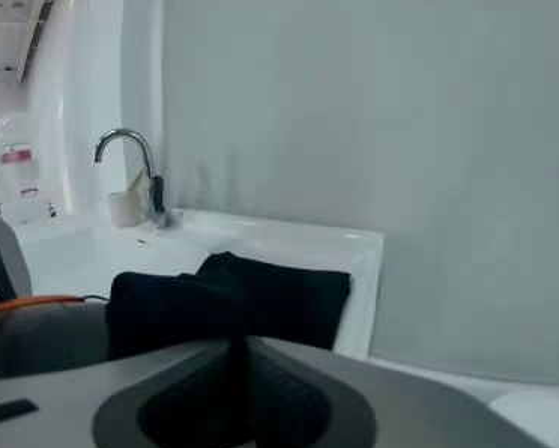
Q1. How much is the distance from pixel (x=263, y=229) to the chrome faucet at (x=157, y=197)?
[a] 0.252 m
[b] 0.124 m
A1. a

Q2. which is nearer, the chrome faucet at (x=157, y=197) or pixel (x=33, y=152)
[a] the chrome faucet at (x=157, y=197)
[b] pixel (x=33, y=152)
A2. a

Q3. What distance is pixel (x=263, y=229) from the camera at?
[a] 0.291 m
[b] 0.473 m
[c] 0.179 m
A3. b

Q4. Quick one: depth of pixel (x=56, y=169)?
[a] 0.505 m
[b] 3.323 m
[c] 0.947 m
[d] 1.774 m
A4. c

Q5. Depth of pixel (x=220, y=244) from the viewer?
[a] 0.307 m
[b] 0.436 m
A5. b

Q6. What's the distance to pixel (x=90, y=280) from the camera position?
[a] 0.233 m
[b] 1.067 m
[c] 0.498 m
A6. c

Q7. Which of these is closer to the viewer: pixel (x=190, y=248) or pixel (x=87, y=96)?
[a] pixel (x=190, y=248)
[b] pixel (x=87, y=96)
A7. a

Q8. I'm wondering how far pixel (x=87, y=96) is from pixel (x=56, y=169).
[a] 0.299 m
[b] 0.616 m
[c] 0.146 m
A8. b

